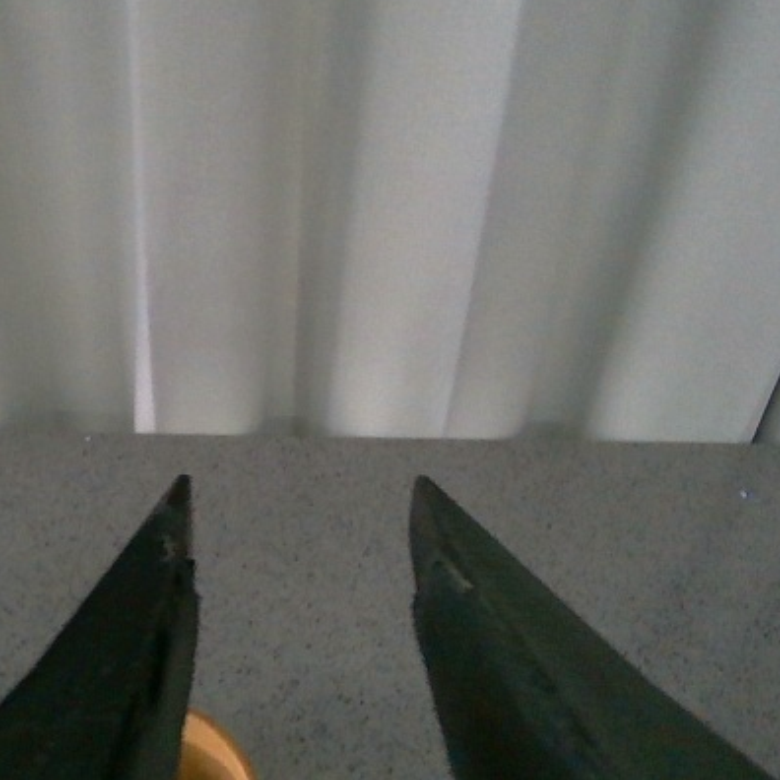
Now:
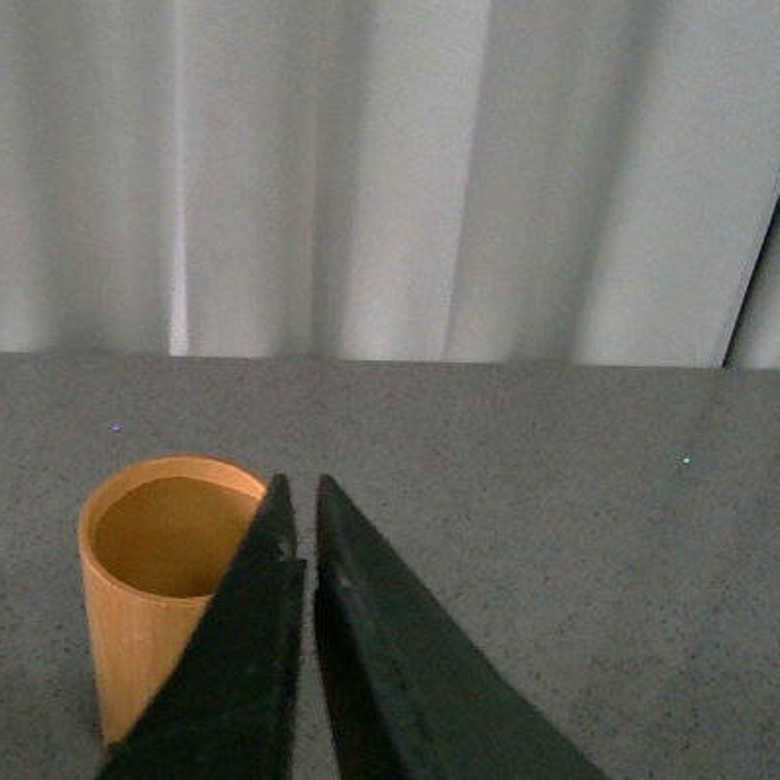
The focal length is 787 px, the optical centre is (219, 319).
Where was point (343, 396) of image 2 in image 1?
[332, 489]
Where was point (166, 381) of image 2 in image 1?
[130, 469]
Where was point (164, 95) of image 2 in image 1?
[121, 149]
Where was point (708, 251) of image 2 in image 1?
[747, 321]
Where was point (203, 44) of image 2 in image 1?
[165, 95]
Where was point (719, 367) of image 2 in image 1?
[750, 444]
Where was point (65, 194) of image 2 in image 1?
[8, 257]
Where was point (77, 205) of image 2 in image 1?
[23, 269]
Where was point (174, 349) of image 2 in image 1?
[139, 426]
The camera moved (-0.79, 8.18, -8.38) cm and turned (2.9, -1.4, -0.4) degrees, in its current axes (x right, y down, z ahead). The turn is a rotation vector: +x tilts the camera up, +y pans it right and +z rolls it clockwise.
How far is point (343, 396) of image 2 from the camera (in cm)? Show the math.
In image 1: (332, 489)
Lens distortion: small
Without the rotation = (332, 489) rotated by (-2.9, 1.4, 0.4) degrees = (352, 533)
Parallax in y = 533 − 396 = 137 px
Pixels from centre = 533 − 319 = 214 px
Depth = (focal length × move down − pixels from centre × move ahead) ÷ parallax = (787 × 8.18 − 214 × (-8.38)) ÷ 137 = (6437.66 − (-1793.32)) ÷ 137 = 8230.98 ÷ 137 = 60.1 cm
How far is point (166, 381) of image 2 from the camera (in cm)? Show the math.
In image 1: (130, 469)
Lens distortion: small
Without the rotation = (130, 469) rotated by (-2.9, 1.4, 0.4) degrees = (147, 510)
Parallax in y = 510 − 381 = 129 px
Pixels from centre = 510 − 319 = 191 px
Depth = (focal length × move down − pixels from centre × move ahead) ÷ parallax = (787 × 8.18 − 191 × (-8.38)) ÷ 129 = (6437.66 − (-1600.58)) ÷ 129 = 8038.24 ÷ 129 = 62.3 cm
